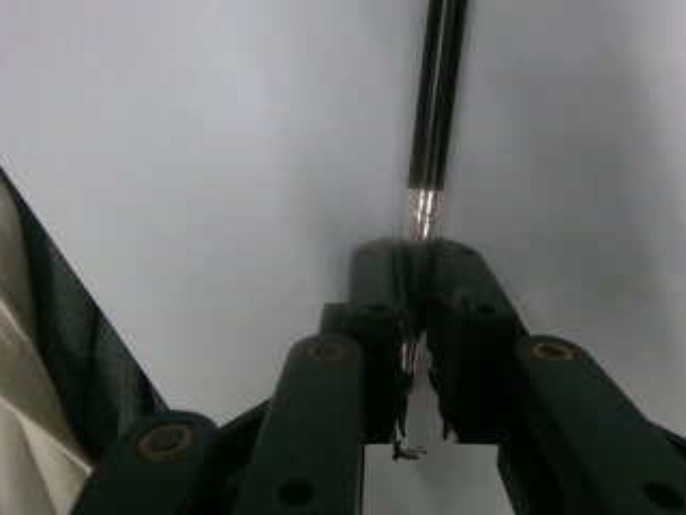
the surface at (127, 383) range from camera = 17.6 cm
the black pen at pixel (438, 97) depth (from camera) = 9.2 cm
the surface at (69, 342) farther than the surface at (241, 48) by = 7.7 cm
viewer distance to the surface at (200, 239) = 10.8 cm
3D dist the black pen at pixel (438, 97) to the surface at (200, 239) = 6.1 cm
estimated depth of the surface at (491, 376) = 7.3 cm
